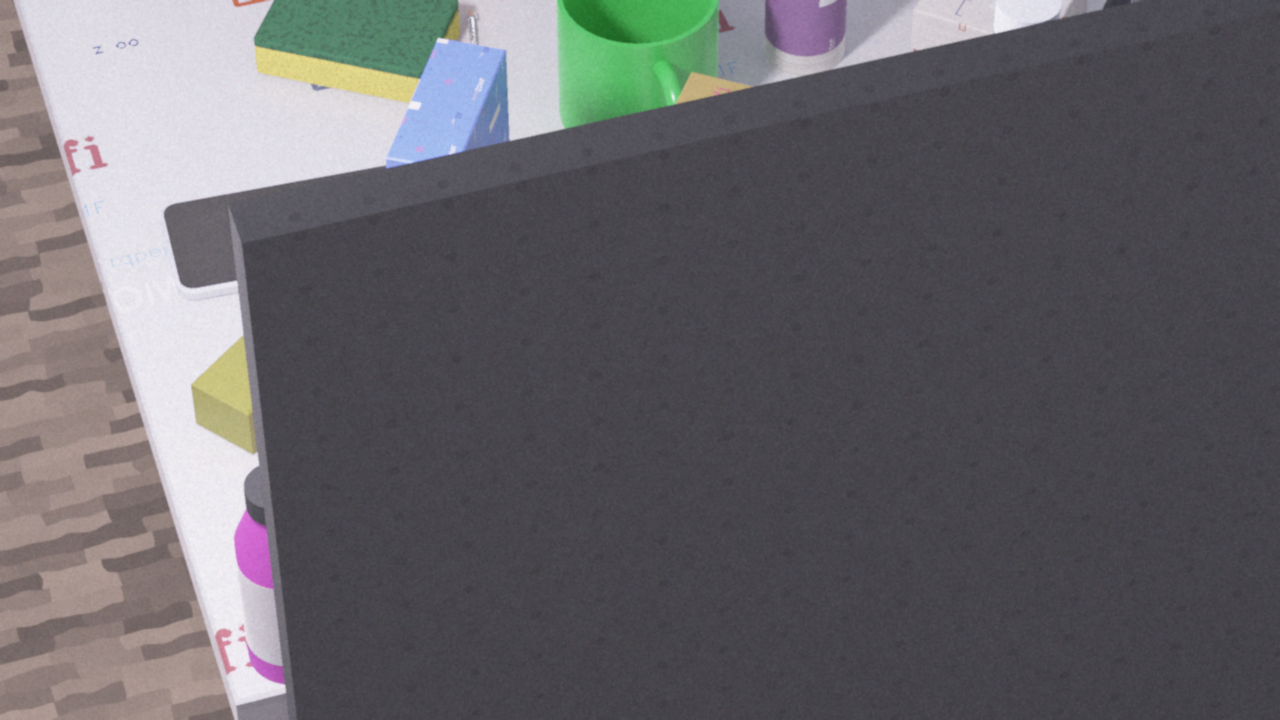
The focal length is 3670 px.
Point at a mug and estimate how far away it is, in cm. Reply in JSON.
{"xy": [627, 68], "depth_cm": 200.2}
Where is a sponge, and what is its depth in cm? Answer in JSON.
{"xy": [354, 42], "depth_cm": 208.1}
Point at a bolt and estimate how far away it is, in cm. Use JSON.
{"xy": [471, 23], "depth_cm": 212.5}
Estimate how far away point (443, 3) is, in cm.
210.3
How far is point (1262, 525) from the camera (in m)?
1.52
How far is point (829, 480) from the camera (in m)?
1.41
